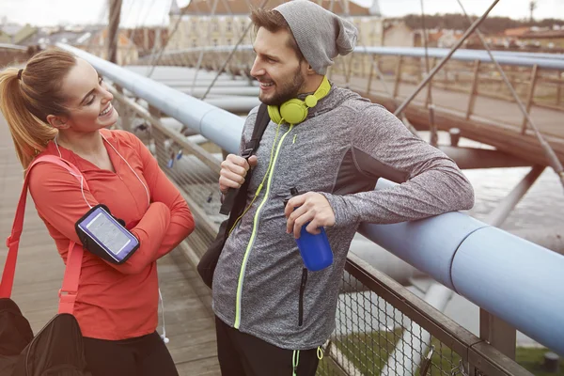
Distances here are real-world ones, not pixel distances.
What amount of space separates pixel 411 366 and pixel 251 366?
0.49 metres

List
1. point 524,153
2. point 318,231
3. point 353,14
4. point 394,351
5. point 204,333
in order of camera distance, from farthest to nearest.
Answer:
point 353,14
point 524,153
point 204,333
point 394,351
point 318,231

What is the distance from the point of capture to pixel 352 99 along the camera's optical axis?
145 centimetres

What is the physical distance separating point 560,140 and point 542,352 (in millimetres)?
3056

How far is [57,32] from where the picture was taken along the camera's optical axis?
1427 inches

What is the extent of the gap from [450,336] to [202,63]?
53.0 feet

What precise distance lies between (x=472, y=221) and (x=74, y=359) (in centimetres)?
92

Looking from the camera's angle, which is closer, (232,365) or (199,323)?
(232,365)

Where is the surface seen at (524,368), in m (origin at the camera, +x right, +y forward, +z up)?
(0.42, 1.10, -0.31)

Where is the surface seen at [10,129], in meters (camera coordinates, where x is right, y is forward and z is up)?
(-0.69, 1.63, 0.15)

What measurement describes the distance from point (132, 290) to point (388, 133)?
0.81 metres

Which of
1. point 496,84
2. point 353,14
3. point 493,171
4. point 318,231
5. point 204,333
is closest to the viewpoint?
point 318,231

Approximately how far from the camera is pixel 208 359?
2758 mm

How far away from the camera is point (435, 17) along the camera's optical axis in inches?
416

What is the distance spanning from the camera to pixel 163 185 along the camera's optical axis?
1.87 m

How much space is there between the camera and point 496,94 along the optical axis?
10445 millimetres

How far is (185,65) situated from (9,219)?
1491 cm

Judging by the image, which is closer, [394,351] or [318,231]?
[318,231]

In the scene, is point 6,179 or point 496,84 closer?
point 6,179

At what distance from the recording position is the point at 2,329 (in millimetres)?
1449

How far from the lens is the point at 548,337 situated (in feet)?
3.05

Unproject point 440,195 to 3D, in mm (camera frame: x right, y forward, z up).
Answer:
(303, 1220, -13)

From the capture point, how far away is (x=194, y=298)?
334 centimetres
